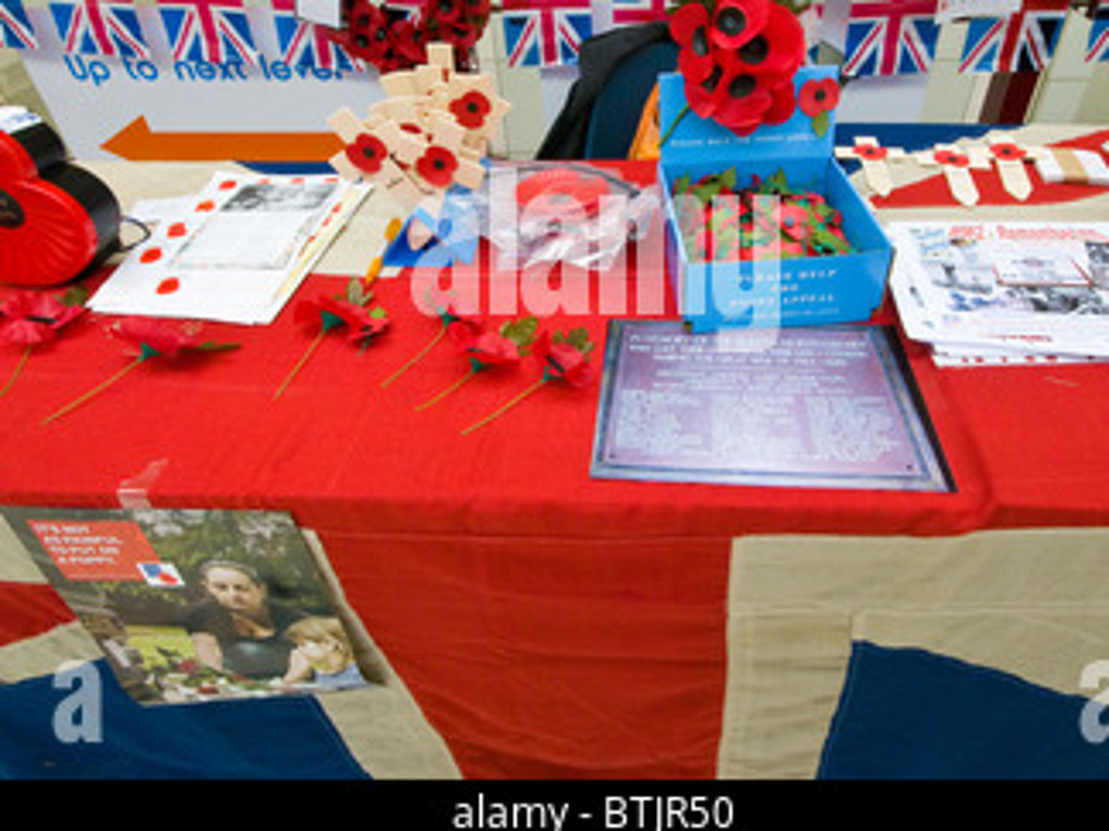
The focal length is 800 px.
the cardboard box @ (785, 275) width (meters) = 0.17
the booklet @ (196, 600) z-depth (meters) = 0.62
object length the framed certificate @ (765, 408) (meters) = 0.24
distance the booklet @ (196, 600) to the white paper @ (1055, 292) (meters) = 0.74
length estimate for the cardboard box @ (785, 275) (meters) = 0.24
